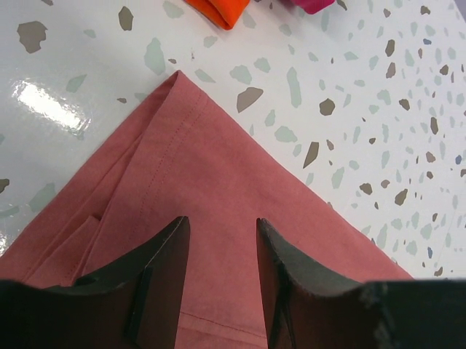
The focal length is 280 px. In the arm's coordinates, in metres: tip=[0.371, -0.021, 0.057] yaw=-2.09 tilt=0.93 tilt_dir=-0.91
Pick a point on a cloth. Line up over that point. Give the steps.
Cloth: at (178, 159)
Where the gripper would land: (191, 212)
Offset right in the image ≈ -0.010 m
Offset up in the image ≈ 0.035 m
Image right, in the arm's axes = (cos(yaw), sin(yaw)) = (cos(-2.09), sin(-2.09)) = (-0.496, -0.868)
Image up, in the arm's axes = (-sin(yaw), cos(yaw)) = (0.868, -0.496)
Move = offset right × image right + offset up × image up = -0.010 × (-0.496, -0.868) + 0.035 × (0.868, -0.496) = (0.035, -0.009) m
Goal = tip + move = (0.371, -0.021) + (0.035, -0.009) = (0.406, -0.030) m
Length of the move = √(0.035² + (-0.009)²) = 0.036 m
Lined up to begin with (within 0.02 m)? 0.036 ≥ 0.02, so no
